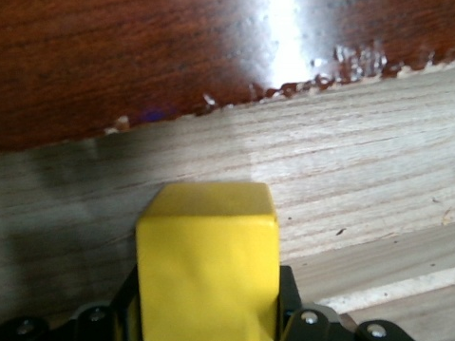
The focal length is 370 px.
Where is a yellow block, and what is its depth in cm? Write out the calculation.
Pixel: (206, 236)
Endpoints: (138, 264), (278, 264)
Apparent size = 278 - 138 = 140 px
Actual size ≈ 5.0 cm
Distance = focal length * actual size / apparent size = 370 * 5.0 / 140 = 13.2 cm
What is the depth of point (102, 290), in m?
0.184
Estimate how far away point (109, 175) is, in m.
0.175
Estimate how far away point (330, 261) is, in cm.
18.9
